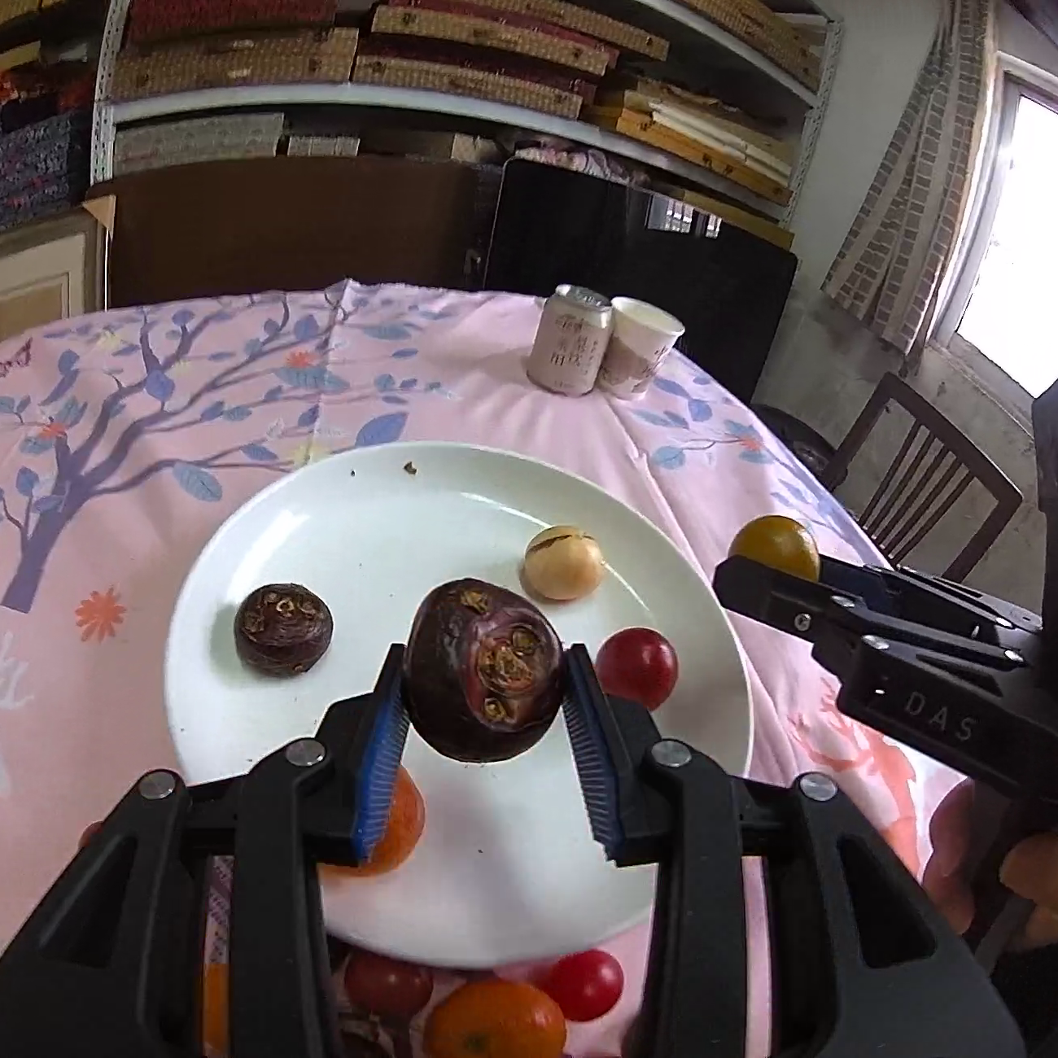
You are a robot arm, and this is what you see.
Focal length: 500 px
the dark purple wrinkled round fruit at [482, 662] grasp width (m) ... 0.04
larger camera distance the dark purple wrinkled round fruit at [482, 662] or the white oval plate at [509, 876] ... white oval plate
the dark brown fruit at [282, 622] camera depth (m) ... 0.19
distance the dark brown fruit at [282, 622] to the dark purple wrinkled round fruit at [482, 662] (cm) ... 12
